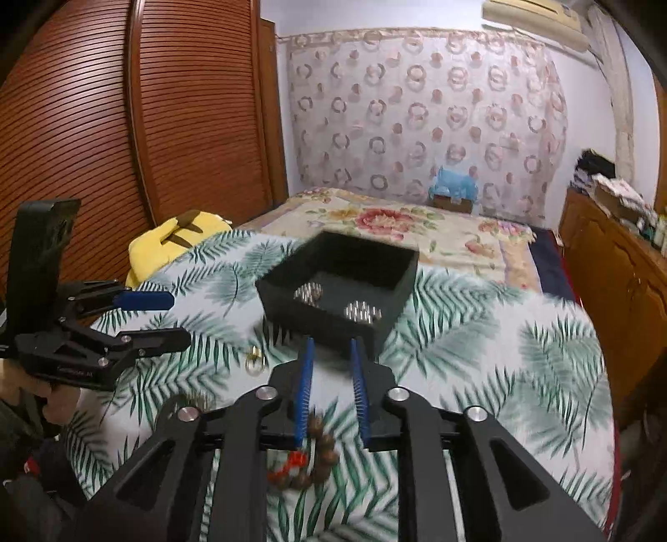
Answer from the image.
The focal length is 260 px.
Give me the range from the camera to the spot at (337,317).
approximately 8.1 in
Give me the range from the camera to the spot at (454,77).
approximately 50.5 in
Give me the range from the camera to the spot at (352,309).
approximately 11.0 in
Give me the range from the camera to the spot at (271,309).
approximately 10.1 in
